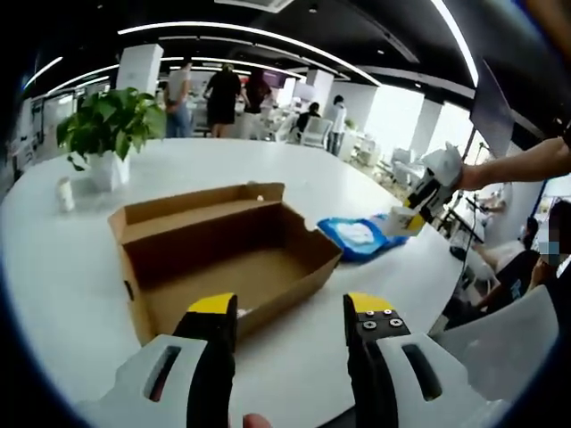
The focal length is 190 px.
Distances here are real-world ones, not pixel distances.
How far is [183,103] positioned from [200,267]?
267.9 cm

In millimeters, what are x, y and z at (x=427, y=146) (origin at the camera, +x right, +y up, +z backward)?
(3506, 1699, -3720)

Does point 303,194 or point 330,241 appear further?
point 303,194

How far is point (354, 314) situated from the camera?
0.267 ft

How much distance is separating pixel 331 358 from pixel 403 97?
6.009 metres

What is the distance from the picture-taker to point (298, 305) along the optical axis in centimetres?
27.5

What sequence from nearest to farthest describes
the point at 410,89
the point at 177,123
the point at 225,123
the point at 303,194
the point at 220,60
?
the point at 303,194 → the point at 177,123 → the point at 225,123 → the point at 410,89 → the point at 220,60

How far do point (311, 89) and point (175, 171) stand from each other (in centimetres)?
391.8

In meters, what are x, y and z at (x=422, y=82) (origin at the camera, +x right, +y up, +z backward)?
(3.557, 3.547, -3.260)

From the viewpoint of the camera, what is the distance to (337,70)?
15.868ft

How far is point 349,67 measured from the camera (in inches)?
158.99

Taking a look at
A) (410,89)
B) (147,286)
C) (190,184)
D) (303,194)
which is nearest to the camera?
(147,286)

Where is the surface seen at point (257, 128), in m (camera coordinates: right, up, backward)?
(-0.535, 1.289, -2.672)

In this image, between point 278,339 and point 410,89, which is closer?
point 278,339

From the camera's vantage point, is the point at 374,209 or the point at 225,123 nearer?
the point at 374,209

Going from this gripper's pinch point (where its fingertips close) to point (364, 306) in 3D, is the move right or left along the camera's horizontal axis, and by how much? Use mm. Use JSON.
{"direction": "right", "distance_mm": 41}

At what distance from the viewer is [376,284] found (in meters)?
0.343

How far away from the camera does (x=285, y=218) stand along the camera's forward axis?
0.349 m

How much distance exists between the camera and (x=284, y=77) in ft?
9.056

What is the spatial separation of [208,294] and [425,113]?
18.693ft

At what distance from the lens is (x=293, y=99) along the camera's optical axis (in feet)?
11.177

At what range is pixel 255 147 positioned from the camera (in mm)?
936

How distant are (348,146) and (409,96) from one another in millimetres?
2710

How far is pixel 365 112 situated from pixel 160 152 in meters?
5.905

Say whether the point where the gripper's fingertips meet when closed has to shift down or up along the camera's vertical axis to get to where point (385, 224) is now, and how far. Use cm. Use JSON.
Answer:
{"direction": "up", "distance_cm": 2.6}

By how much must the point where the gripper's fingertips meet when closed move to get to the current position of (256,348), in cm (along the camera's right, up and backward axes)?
(-4.5, -13.1, -7.6)

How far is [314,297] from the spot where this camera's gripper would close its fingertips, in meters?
0.199
